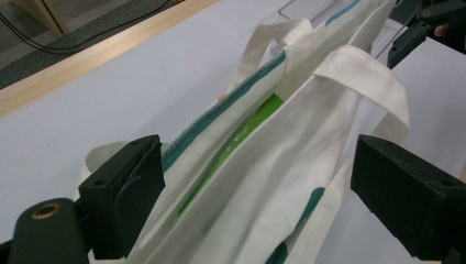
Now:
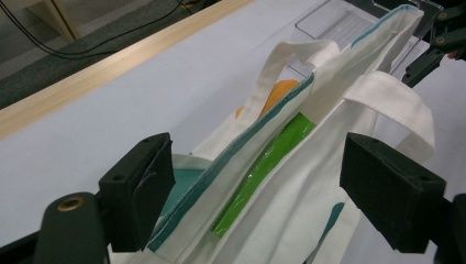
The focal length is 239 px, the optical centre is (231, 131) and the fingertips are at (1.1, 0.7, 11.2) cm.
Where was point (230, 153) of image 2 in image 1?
[195, 132]
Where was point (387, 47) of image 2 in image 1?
[363, 24]
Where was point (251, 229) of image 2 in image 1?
[218, 210]
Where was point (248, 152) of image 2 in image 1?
[216, 132]
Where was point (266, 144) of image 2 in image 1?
[238, 125]
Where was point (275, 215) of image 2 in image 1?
[245, 196]
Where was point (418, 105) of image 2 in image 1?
[390, 81]
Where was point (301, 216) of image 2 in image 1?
[278, 200]
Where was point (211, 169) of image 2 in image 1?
[173, 148]
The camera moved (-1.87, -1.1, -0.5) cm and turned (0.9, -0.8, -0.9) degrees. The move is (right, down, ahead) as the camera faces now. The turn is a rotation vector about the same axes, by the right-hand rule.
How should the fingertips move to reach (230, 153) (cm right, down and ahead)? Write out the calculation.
Same point in image 1: (195, 132)
Lens distortion: small
With the camera's turn undone = (195, 132) rotated by (-0.9, 0.8, 0.9) degrees = (198, 135)
Parallax in x = 198 - 230 = -32 px
Pixels from centre = 198 - 231 = -33 px
Depth = (focal length * move right - pixels from centre * move ahead) / parallax = (239 * (-1.87) - (-33) * (-0.5)) / (-32) = (-446.93 - 16.5) / (-32) = -463.43 / (-32) = 14.5 cm
Right of the camera = (x - centre x) * depth / focal length = (230 - 231) * 14.5 / 239 = -0.1 cm
Down from the camera = (y - centre y) * depth / focal length = (153 - 131) * 14.5 / 239 = 1.3 cm
Offset = (right, down, depth) - fingertips = (-0.1, 1.3, 14.5) - (1.1, 0.7, 11.2) = (-1.2, 0.6, 3.3) cm
If I closed now, would that point be between the fingertips? no
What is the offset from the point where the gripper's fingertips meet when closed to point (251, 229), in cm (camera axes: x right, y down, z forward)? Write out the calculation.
Same point in image 1: (218, 210)
Lens distortion: small
With the camera's turn undone = (218, 210) rotated by (-0.9, 0.8, 0.9) degrees = (220, 214)
Parallax in x = 220 - 251 = -31 px
Pixels from centre = 220 - 231 = -11 px
Depth = (focal length * move right - pixels from centre * move ahead) / parallax = (239 * (-1.87) - (-11) * (-0.5)) / (-31) = (-446.93 - 5.5) / (-31) = -452.43 / (-31) = 14.6 cm
Right of the camera = (x - centre x) * depth / focal length = (251 - 231) * 14.6 / 239 = 1.2 cm
Down from the camera = (y - centre y) * depth / focal length = (229 - 131) * 14.6 / 239 = 6.0 cm
Offset = (right, down, depth) - fingertips = (1.2, 6.0, 14.6) - (1.1, 0.7, 11.2) = (0.1, 5.3, 3.4) cm
If I closed now, would that point be between the fingertips? no
